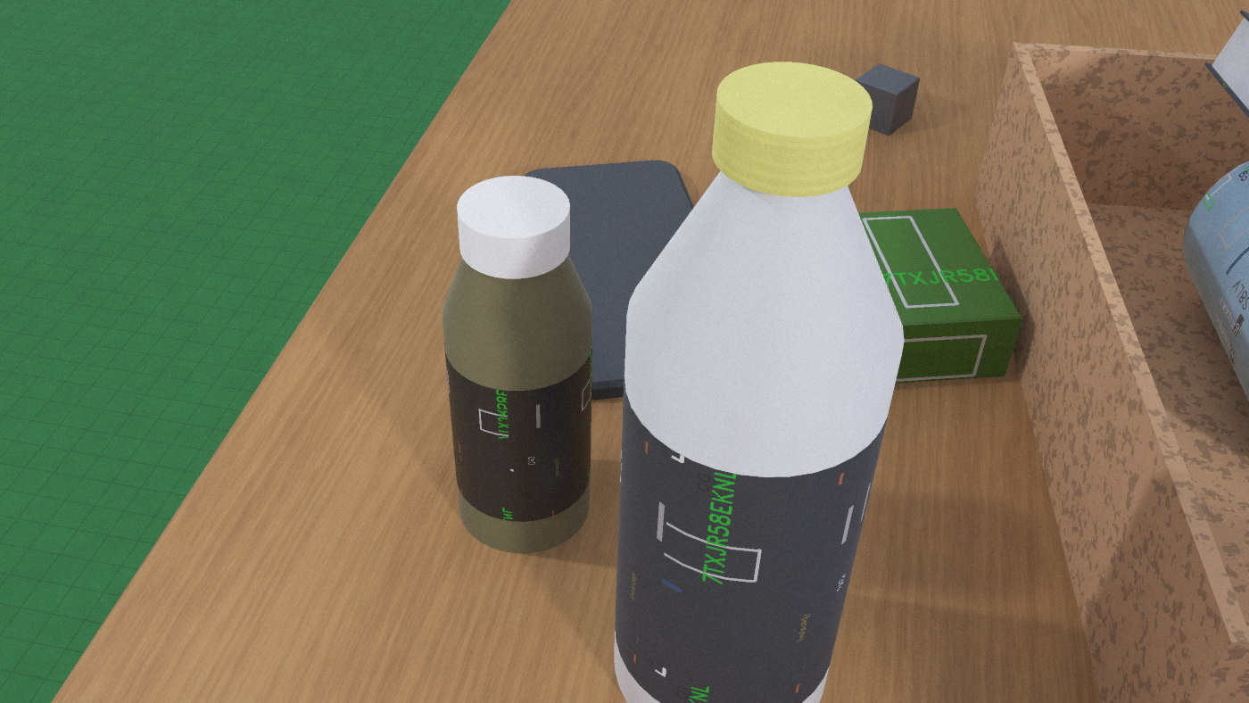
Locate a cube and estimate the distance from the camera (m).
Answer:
(889,97), 0.573 m

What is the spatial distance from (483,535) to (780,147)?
0.645 feet

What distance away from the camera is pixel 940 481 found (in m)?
0.41

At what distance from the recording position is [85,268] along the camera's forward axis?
188.3 cm

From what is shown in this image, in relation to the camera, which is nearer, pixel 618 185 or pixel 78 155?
pixel 618 185

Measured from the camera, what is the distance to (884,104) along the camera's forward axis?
577 mm

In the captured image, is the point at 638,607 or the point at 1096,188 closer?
the point at 638,607

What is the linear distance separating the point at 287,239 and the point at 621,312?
1602 mm

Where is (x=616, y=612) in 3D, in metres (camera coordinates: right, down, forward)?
(-0.002, 0.071, 0.330)

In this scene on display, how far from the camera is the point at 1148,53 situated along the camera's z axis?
1.616ft

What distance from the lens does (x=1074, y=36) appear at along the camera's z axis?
675 millimetres

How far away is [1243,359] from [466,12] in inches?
94.46

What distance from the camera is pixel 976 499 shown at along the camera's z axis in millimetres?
403

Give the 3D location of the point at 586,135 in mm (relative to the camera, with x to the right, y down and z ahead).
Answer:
(-18, -104, 577)

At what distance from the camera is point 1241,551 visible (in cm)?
38.4

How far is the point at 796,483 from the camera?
259 mm

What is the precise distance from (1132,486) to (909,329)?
0.369 ft

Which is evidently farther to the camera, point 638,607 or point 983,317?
point 983,317
